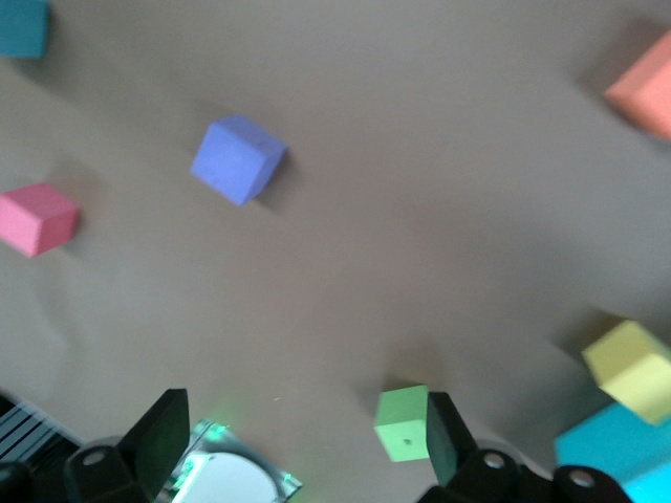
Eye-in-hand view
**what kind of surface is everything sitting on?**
a plain, smooth greyish surface

**Less than 700 mm from the camera: is that where the orange cube at (645, 94) is? (yes/no)**
Yes.

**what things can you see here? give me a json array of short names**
["teal block", "pink block", "blue block", "coral block", "yellow block", "green block", "bright cyan block", "white rounded object with a green glow", "black gripper fingers"]

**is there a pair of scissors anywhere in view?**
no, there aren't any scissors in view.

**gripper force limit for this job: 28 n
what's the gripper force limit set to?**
28 n

